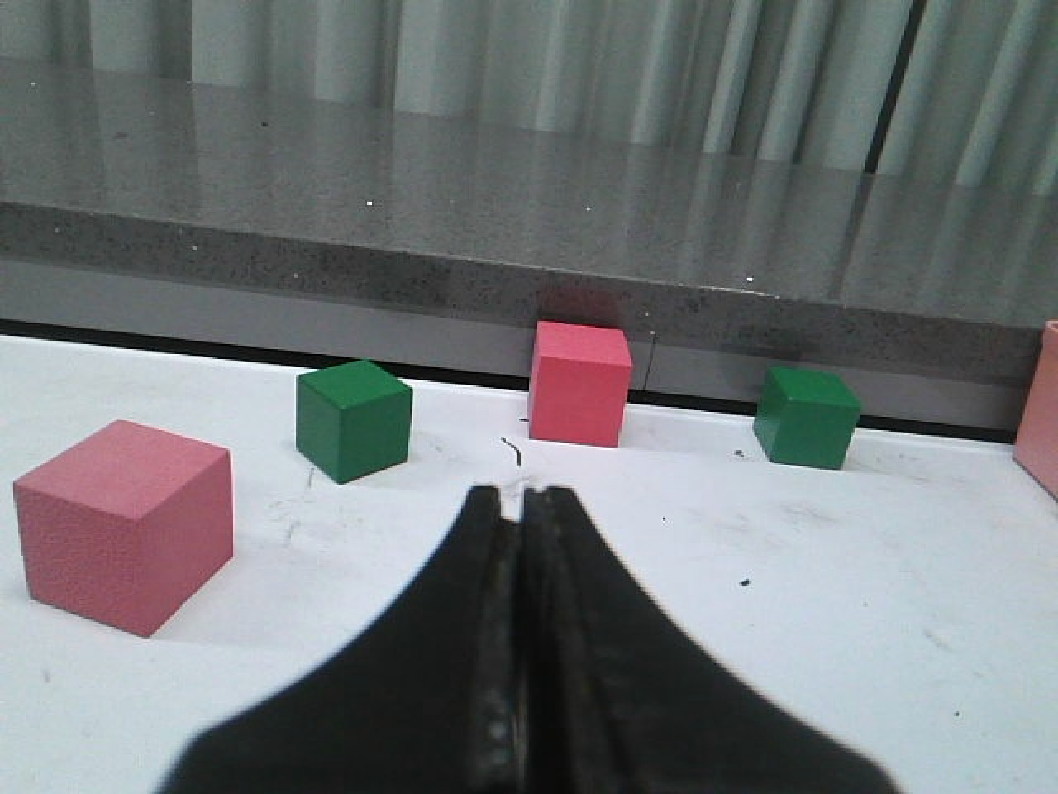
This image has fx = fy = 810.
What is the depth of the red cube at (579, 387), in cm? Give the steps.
Physical span ≈ 7.9 cm
Edge pixels: (573, 442), (586, 326)
Apparent span = √((586 - 573)² + (442 - 326)²) = 117 px
Depth = focal length × physical span / apparent span = 810 × 7.9 / 117 = 54.7 cm
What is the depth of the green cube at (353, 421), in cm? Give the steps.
Physical span ≈ 6.8 cm
Edge pixels: (353, 363), (353, 477)
Apparent span = 477 - 363 = 114 px
Depth = focal length × physical span / apparent span = 810 × 6.8 / 114 = 48.3 cm
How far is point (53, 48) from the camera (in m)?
1.12
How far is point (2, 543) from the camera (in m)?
0.38
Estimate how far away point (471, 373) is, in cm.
59.6
